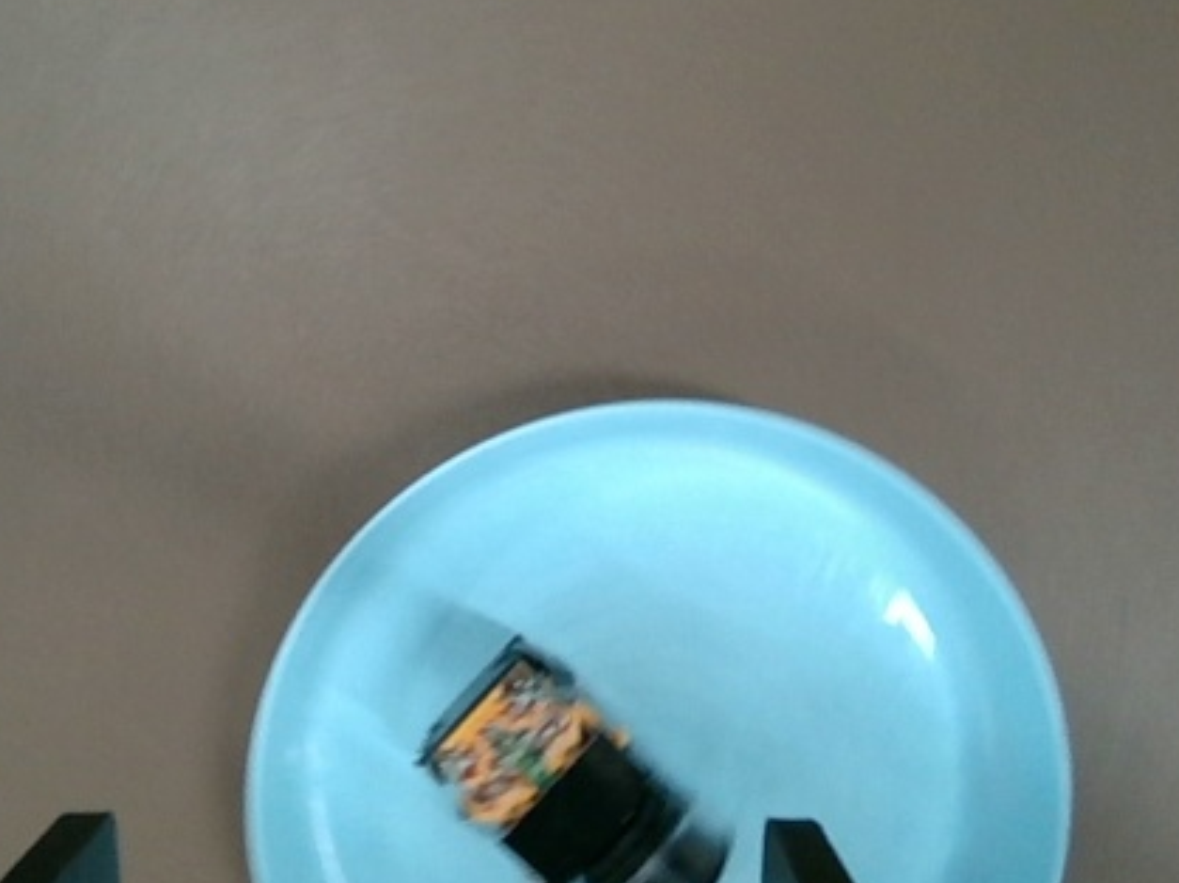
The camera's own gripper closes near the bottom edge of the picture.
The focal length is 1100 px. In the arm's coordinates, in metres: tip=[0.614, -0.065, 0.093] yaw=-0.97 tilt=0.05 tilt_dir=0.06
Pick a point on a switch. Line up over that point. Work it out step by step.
Switch: at (557, 780)
Where the gripper would land: (453, 733)
Gap right in the image ≈ 0.022 m
Gap up in the image ≈ -0.009 m
Image right, in the arm's axes = (cos(yaw), sin(yaw)) = (cos(-0.97), sin(-0.97)) = (0.565, -0.825)
Image up, in the arm's axes = (-sin(yaw), cos(yaw)) = (0.825, 0.565)
Move = gap right * image right + gap up * image up = 0.022 * (0.565, -0.825) + (-0.009) * (0.825, 0.565) = (0.005, -0.023) m
Goal = tip + move = (0.614, -0.065) + (0.005, -0.023) = (0.619, -0.088) m
Distance to move = sqrt(0.005^2 + (-0.023)^2) = 0.024 m
Lined up before the move (within 0.02 m)? 0.024 >= 0.02, so no
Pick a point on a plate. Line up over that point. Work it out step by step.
Plate: at (779, 591)
Where the gripper would land: (453, 733)
Gap right in the image ≈ 0.076 m
Gap up in the image ≈ 0.026 m
Image right, in the arm's axes = (cos(yaw), sin(yaw)) = (cos(-0.97), sin(-0.97)) = (0.565, -0.825)
Image up, in the arm's axes = (-sin(yaw), cos(yaw)) = (0.825, 0.565)
Move = gap right * image right + gap up * image up = 0.076 * (0.565, -0.825) + 0.026 * (0.825, 0.565) = (0.064, -0.048) m
Goal = tip + move = (0.614, -0.065) + (0.064, -0.048) = (0.678, -0.113) m
Distance to move = sqrt(0.064^2 + (-0.048)^2) = 0.080 m
Lined up before the move (within 0.02 m)? 0.080 >= 0.02, so no
